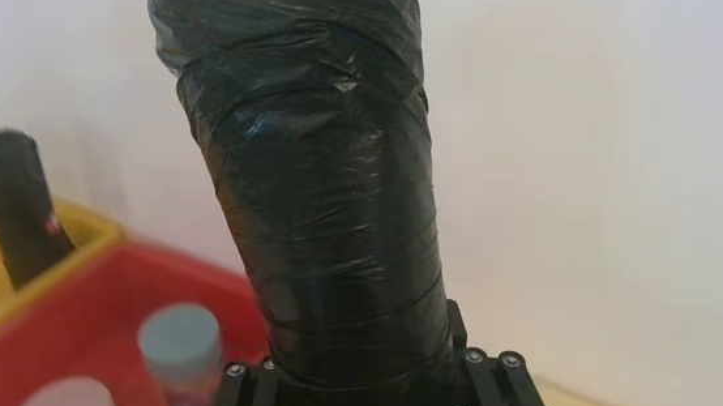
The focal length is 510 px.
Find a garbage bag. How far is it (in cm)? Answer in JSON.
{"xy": [287, 20], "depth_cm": 8.8}
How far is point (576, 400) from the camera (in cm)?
30.1
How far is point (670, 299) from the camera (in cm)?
25.8
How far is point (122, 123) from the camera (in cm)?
37.6
